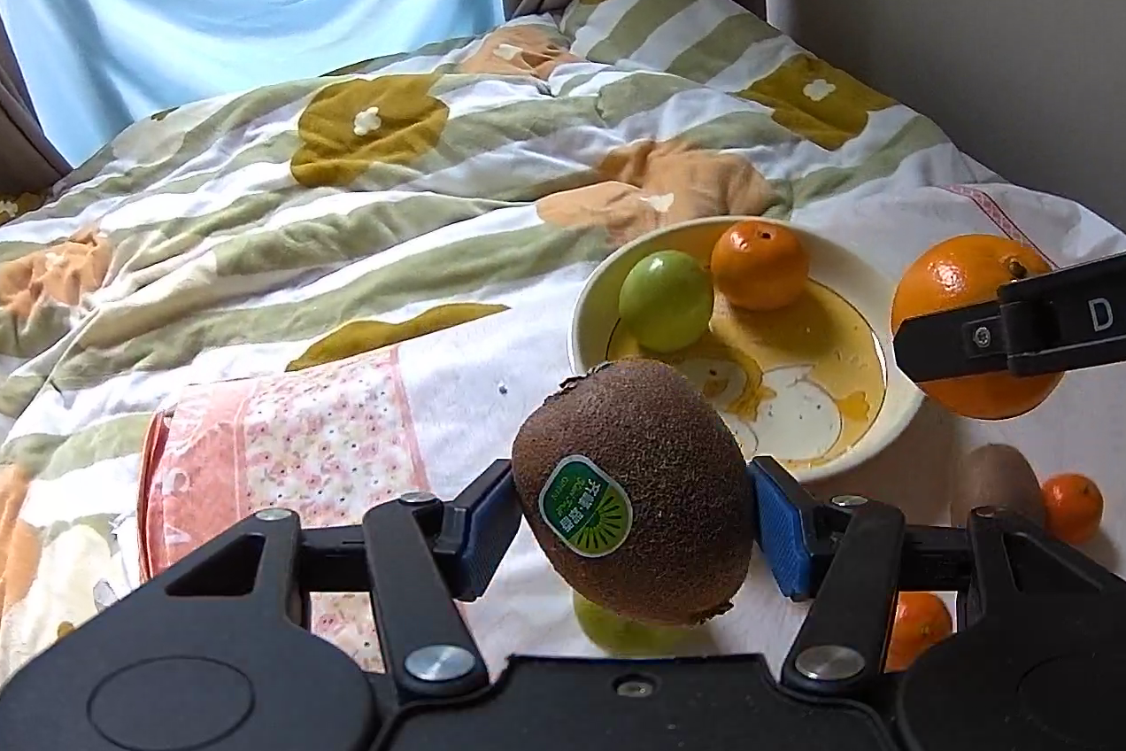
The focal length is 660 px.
Is the kiwi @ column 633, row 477 thinner than 3 cm across? True or false?

False

Going by the image alone, is the kiwi on the right or the left of the cream plate @ column 805, row 382?

left

in the photo, does the green fruit @ column 667, row 294 have to go down or up to get to the kiwi?

down

Relative to the green fruit @ column 667, row 294, how far left/right, up/down and forward/back is the cream plate @ column 805, row 382, using the camera's directions? Report lengths in cm. No need to be exact. Count left and up and forward as positive.

-8, -5, 0

Is the width of the green fruit @ column 667, row 294 too great for fingers that open to 3.8 cm? True or false?

True

